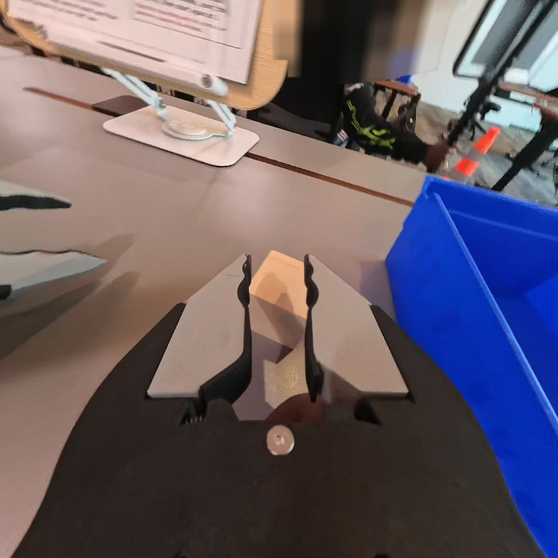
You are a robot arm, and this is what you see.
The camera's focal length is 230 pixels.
the blue bin at 452,302-the point at 92,85 closer to camera	The blue bin at 452,302
the cube at 278,284 distance from lens	17.0 cm
Euclidean distance the point at 92,85 to the blue bin at 452,302	73.7 cm
measured distance the cube at 278,284 to the point at 498,4	65.6 cm
closer: the point at 87,342 or the point at 162,14	The point at 87,342
